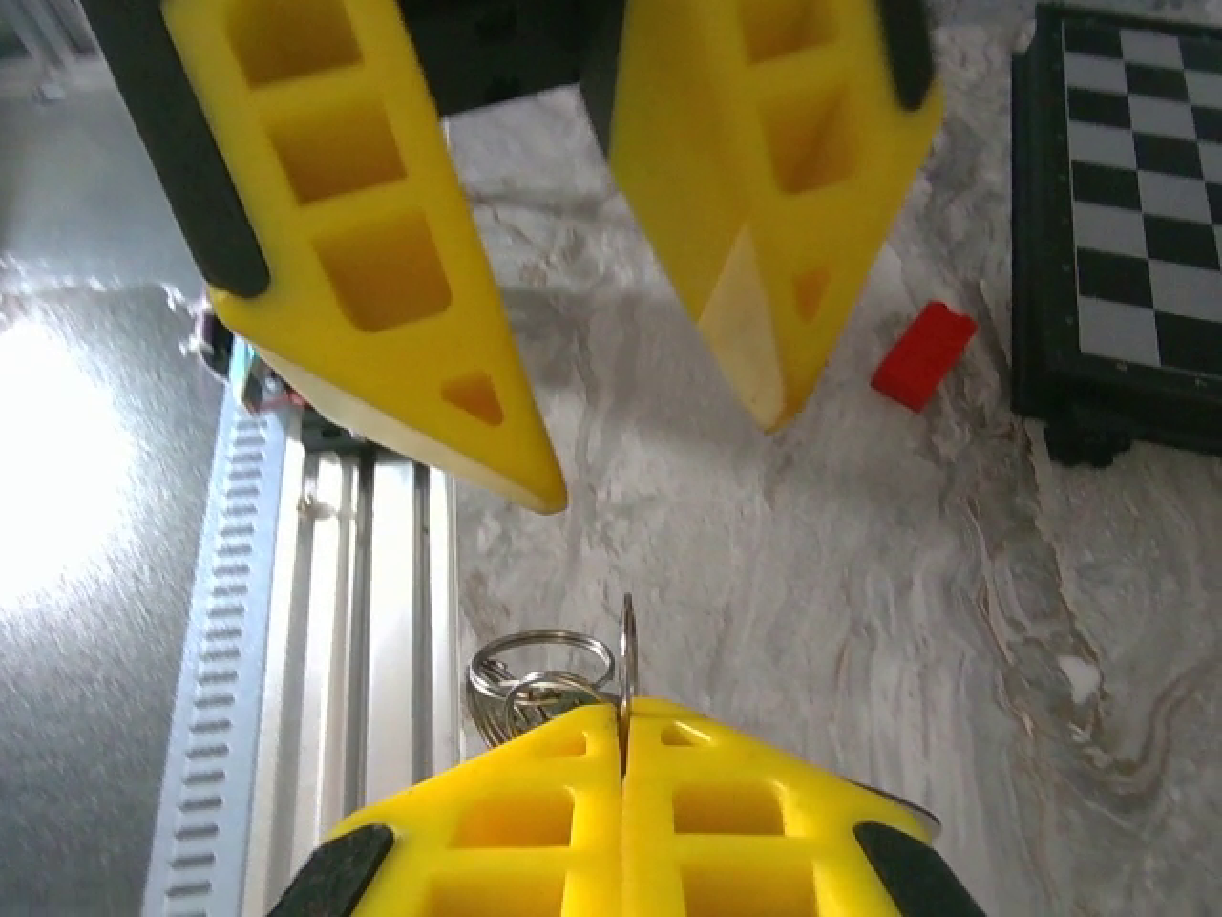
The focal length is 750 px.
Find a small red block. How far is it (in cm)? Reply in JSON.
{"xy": [936, 339], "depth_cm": 42.3}
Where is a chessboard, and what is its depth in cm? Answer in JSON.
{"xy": [1117, 94], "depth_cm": 50.4}
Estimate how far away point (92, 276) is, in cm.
47.1
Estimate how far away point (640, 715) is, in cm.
8.7
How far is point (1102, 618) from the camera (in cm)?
36.3
